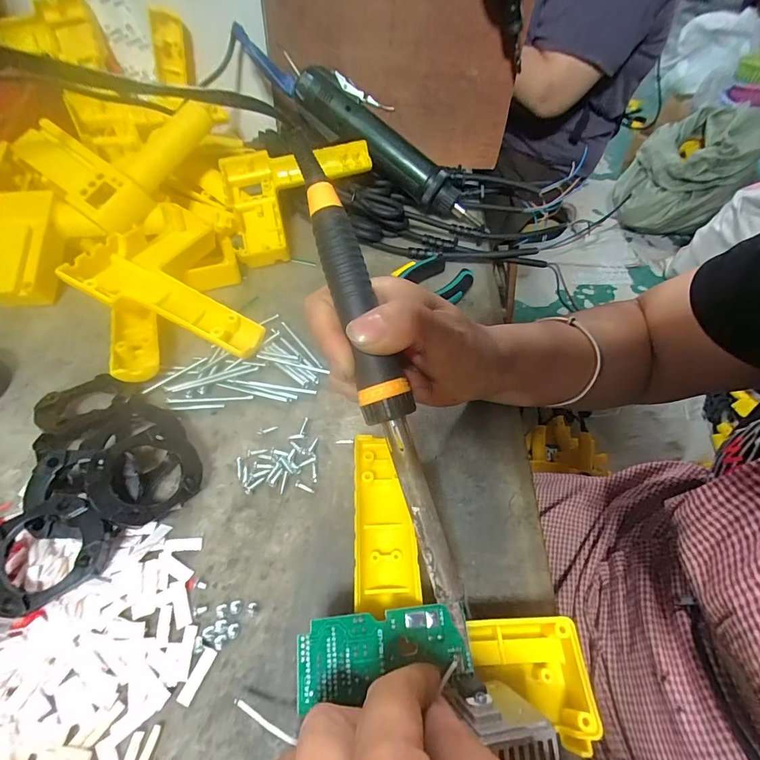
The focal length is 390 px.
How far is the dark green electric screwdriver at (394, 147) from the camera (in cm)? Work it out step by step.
Edges: (298, 75), (478, 227)
Actual size across the view ≈ 24.9 cm
Apparent size = sqrt((478 - 298)^2 + (227 - 75)^2) = 236 px
Depth = focal length * actual size / apparent size = 390 * 24.9 / 236 = 41.1 cm
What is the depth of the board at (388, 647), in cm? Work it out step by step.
Edges: (296, 677), (466, 643)
Actual size across the view ≈ 7.7 cm
Apparent size = sqrt((466 - 296)^2 + (677 - 643)^2) = 173 px
Depth = focal length * actual size / apparent size = 390 * 7.7 / 173 = 17.4 cm
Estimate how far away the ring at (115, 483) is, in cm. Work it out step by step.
Edges: (97, 510), (192, 444)
Actual size across the view ≈ 6.9 cm
Apparent size = sqrt((192 - 97)^2 + (510 - 444)^2) = 116 px
Depth = focal length * actual size / apparent size = 390 * 6.9 / 116 = 23.2 cm
